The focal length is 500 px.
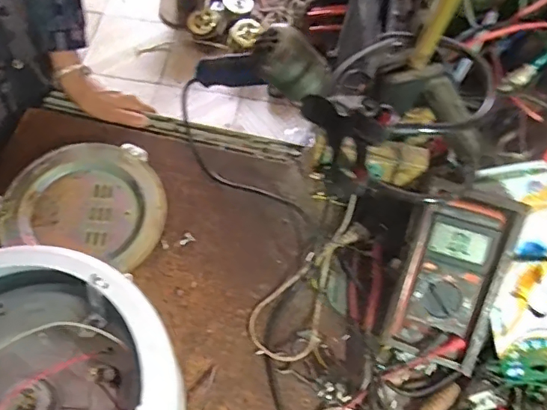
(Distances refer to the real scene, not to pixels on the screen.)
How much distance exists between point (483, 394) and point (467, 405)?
0.074 feet

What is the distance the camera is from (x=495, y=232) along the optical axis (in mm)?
565

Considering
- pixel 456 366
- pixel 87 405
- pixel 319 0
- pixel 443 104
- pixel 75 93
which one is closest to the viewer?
pixel 87 405

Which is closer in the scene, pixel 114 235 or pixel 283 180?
pixel 114 235

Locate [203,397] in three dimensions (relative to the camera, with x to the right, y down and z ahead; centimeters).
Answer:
(-8.0, 22.1, 57.4)

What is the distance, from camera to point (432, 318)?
1.934 ft

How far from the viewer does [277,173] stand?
0.727 meters

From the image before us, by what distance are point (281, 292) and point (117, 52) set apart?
1.213 m

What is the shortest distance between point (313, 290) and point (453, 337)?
17.2 centimetres

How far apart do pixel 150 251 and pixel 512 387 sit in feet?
1.516

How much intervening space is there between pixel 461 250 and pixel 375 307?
0.390ft

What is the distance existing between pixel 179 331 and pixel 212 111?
3.730 ft

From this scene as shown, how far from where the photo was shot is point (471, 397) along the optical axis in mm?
582

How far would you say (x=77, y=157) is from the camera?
666mm

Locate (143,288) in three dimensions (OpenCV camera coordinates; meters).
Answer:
(-0.163, 0.104, 0.620)

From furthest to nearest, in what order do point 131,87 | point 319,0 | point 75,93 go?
point 319,0 > point 131,87 > point 75,93

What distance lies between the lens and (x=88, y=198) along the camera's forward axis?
0.652 meters

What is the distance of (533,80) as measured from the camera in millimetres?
631

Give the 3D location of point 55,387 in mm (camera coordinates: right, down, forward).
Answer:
(-193, 161, 436)

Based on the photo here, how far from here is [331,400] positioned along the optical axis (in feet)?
1.921

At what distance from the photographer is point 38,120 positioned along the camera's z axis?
2.253ft

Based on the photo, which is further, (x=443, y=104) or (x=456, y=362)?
(x=456, y=362)
